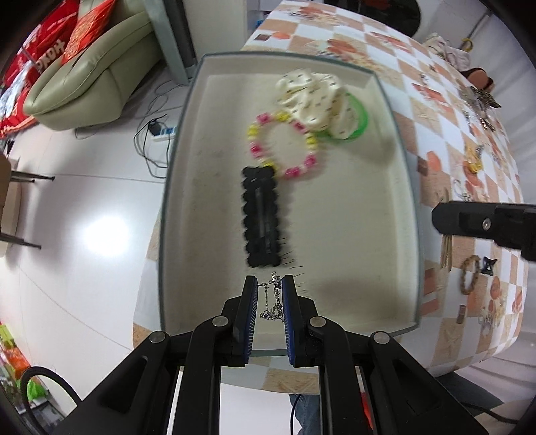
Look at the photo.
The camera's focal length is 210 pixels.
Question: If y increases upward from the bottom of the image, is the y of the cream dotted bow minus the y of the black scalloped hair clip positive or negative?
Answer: positive

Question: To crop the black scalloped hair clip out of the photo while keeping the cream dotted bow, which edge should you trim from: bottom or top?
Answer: bottom

